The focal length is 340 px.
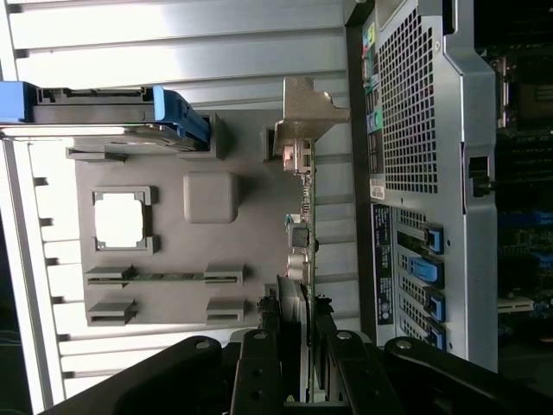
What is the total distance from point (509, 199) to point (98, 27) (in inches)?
16.55

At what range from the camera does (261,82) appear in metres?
0.323

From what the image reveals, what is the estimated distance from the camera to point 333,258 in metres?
0.342

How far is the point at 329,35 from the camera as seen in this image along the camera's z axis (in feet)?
1.046

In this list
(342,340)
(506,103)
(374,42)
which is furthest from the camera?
(506,103)

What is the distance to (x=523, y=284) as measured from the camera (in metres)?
0.328

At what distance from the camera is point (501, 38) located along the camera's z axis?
30.3 cm

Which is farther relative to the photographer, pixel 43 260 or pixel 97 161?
pixel 43 260

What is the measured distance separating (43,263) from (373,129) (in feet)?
1.124

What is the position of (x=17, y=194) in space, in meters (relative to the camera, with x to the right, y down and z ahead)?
(-0.251, -0.017, 0.328)

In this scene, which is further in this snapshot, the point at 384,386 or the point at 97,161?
the point at 97,161

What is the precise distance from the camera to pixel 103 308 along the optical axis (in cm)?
32.1

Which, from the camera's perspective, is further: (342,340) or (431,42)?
(431,42)

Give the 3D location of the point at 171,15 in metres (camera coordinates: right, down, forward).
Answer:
(-0.097, -0.184, 0.316)

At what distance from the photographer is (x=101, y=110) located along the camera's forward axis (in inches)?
6.81

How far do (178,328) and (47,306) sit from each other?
0.439ft

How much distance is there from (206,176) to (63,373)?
0.310m

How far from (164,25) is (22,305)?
31.0cm

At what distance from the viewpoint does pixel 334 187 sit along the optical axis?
1.096 ft

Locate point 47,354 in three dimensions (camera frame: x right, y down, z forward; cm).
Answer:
(-23.5, 14.8, 34.7)

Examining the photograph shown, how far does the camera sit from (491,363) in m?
0.176

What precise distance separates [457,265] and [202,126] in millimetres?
197

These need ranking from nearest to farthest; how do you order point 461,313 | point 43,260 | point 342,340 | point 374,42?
point 342,340 < point 461,313 < point 374,42 < point 43,260
